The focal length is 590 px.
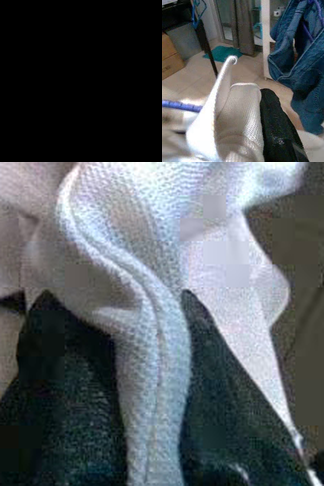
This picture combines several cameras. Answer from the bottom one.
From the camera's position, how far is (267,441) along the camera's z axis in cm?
6.7

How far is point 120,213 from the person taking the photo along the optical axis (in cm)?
6.4

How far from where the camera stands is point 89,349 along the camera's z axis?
0.07 metres

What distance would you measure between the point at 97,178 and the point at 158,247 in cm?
1.1

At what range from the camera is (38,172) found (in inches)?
3.56

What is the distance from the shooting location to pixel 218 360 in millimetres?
70

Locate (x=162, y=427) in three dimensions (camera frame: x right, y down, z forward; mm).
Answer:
(0, 10, 61)

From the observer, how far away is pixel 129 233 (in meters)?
0.07

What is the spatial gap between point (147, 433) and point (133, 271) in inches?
0.66

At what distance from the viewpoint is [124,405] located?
0.06 meters

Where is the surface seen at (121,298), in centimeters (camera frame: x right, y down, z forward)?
(-0.4, -0.3, 6.4)

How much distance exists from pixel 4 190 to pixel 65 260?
38 mm

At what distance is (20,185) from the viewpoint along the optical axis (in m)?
0.09

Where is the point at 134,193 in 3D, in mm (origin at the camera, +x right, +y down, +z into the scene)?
(-3, -14, 64)

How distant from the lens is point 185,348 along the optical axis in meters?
0.06
